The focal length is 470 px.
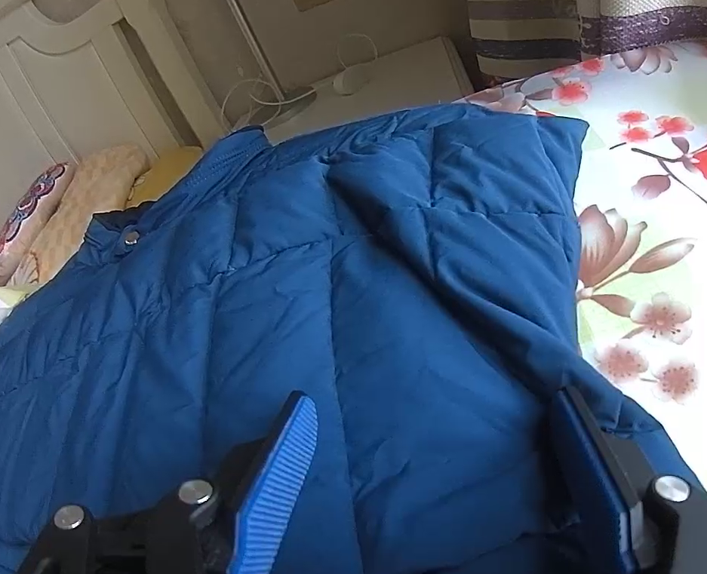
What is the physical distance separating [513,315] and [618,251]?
68 mm

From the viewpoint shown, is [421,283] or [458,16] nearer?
[421,283]

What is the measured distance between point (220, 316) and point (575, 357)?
4.99 inches

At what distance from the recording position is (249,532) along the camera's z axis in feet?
0.24

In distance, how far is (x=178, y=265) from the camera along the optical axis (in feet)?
0.68

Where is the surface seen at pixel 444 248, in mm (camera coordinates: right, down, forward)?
(29, -12, 148)

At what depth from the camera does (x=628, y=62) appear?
0.23 meters

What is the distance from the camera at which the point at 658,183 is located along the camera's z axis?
170mm

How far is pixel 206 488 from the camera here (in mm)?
80

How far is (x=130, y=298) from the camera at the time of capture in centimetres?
20.9

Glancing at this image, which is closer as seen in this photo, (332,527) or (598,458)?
(598,458)

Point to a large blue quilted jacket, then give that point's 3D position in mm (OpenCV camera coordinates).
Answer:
(285, 317), at (-24, 10, 162)

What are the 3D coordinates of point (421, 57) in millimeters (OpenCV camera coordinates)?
(117, -443, 820)

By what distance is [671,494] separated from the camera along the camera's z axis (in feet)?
0.20

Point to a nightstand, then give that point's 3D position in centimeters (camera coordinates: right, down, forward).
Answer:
(391,75), at (5.9, -39.2, 80.6)

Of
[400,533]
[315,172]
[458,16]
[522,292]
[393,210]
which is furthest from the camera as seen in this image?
[458,16]

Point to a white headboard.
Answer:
(6, 105)

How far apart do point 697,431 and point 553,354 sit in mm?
52

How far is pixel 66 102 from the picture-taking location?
0.97 meters

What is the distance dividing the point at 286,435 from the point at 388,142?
0.15 meters
